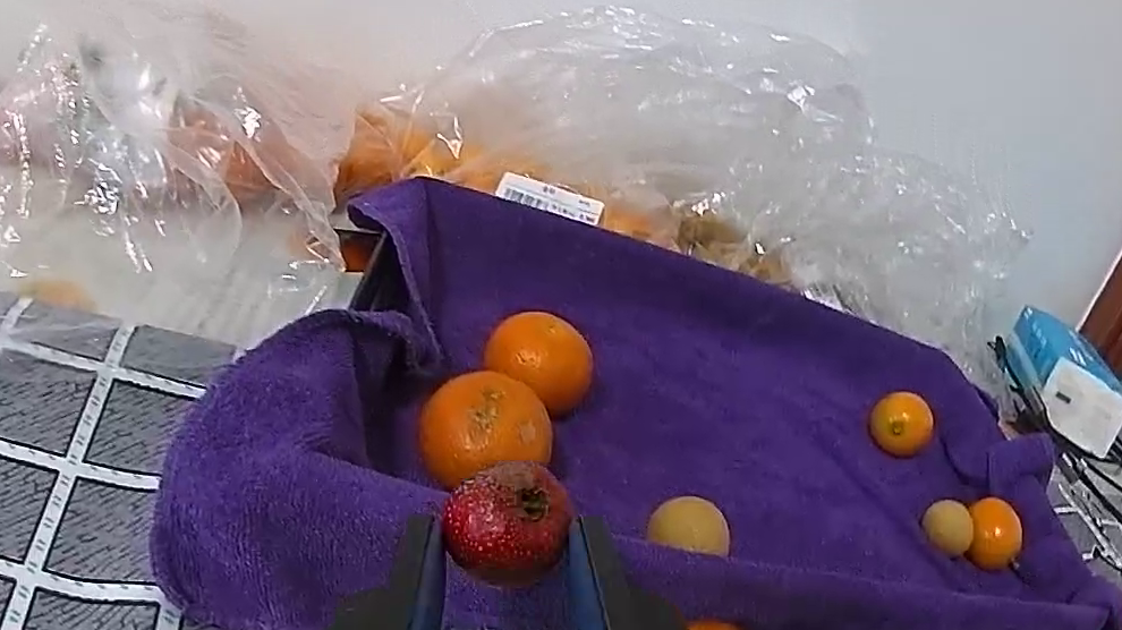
A cursor meant for the small dark red fruit near (504, 525) was placed on the pale yellow fruit near (694, 525) by mistake. Which direction, as seen in this photo, corrects it: right or left?
Left.
Under the rule 'ignore the small dark red fruit near (504, 525) unless it is the nearer of it and the pale yellow fruit near (694, 525) to the lens', is the small dark red fruit near (504, 525) ignored?
No.
To stop the pale yellow fruit near (694, 525) from being pushed sideways into the small dark red fruit near (504, 525), which side of the pale yellow fruit near (694, 525) should a stopper go on, right or left, as the camera sees it?
Left.
If this photo were converted to a disparity image with closer points shown lighter, which would be lighter, the pale yellow fruit near (694, 525) or the small dark red fruit near (504, 525)?
The small dark red fruit.
